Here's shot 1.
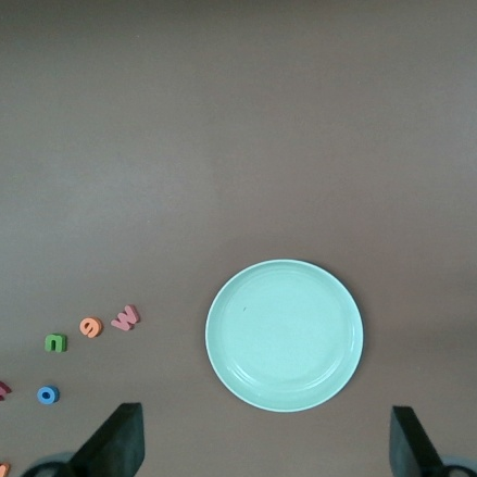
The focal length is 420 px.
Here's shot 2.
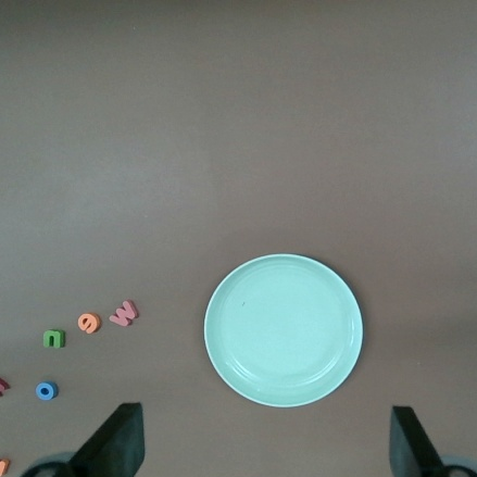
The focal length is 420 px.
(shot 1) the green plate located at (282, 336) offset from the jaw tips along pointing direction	37.9 centimeters
